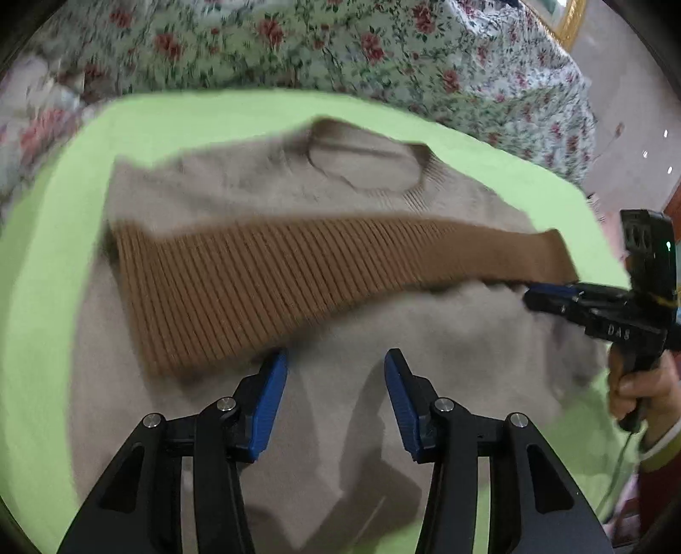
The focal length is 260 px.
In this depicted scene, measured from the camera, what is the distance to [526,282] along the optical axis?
0.19 meters

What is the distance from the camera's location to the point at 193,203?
15.2cm

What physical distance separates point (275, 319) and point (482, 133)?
55.1 cm

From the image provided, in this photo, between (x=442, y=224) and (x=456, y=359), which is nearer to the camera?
(x=456, y=359)

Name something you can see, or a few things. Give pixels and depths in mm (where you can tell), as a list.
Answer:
- green sheet [213, 114]: 227 mm
- floral quilt [341, 43]
- small beige sweater [361, 191]: 221 mm
- brown ribbed hem [255, 277]: 116 mm

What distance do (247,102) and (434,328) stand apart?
1.049 feet

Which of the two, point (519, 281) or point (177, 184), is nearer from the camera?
point (177, 184)

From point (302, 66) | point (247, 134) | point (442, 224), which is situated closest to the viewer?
point (442, 224)

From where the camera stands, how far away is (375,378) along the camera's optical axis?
12.3 centimetres

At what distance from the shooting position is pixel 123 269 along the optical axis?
0.10 meters

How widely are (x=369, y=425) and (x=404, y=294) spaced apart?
73 mm

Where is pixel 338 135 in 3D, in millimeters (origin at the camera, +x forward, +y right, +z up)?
(231, 3, 151)

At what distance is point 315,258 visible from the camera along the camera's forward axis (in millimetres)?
127

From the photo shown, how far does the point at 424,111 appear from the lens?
14.26 inches

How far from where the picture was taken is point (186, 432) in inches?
2.49

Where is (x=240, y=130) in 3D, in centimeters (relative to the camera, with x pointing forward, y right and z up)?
(22.7, -9.9, 16.4)

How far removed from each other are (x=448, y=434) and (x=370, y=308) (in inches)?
3.23

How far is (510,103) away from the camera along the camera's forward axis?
0.35 m
